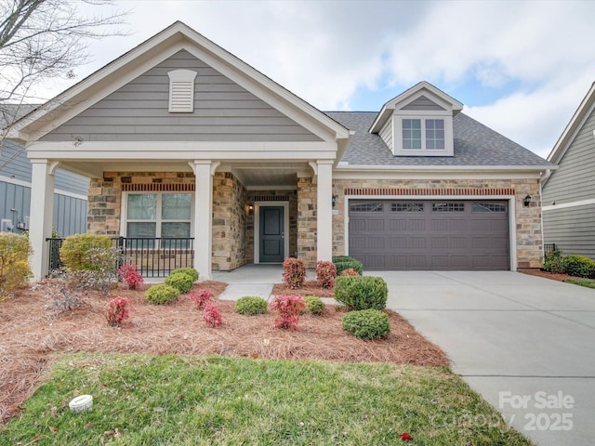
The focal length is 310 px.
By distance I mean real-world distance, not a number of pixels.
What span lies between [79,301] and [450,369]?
4.51 m

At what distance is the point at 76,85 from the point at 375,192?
7.75m

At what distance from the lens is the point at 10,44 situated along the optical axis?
172 inches

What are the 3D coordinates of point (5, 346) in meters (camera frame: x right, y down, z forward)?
(-2.74, 1.15, 2.86)

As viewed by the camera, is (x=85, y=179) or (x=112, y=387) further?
(x=85, y=179)

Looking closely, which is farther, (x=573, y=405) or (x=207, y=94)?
(x=207, y=94)

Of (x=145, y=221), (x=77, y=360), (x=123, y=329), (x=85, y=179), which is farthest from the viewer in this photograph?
(x=85, y=179)

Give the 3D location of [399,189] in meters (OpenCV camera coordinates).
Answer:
(3.08, -1.03, 9.25)

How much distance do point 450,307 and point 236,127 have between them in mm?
5480

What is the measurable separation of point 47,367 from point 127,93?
608 centimetres

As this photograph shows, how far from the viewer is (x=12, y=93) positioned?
14.7 feet

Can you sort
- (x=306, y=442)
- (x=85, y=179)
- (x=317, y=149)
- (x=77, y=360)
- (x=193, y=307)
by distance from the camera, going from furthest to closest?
1. (x=85, y=179)
2. (x=317, y=149)
3. (x=193, y=307)
4. (x=77, y=360)
5. (x=306, y=442)

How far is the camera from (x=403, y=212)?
30.5 ft

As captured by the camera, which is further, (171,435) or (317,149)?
(317,149)

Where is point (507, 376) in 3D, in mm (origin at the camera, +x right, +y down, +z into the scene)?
(1742, 1278, 2537)

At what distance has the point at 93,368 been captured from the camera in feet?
8.16

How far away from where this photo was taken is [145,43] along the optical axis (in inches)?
254

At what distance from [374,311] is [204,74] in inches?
244

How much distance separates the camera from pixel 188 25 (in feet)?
21.5

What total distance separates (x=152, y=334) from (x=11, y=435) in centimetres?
149

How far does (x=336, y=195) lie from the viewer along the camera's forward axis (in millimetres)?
9195

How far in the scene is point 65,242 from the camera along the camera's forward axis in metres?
5.89

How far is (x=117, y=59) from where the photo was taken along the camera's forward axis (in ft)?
21.1
